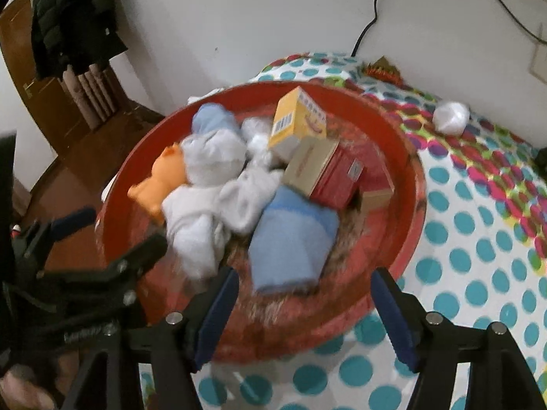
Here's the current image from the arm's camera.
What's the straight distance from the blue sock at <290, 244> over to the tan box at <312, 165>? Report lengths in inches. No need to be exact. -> 2 in
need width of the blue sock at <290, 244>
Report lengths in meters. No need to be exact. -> 0.06 m
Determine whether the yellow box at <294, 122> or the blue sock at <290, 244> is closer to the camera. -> the blue sock
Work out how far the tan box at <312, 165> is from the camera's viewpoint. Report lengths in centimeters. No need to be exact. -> 17 cm
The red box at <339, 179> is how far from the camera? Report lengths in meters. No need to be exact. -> 0.17 m
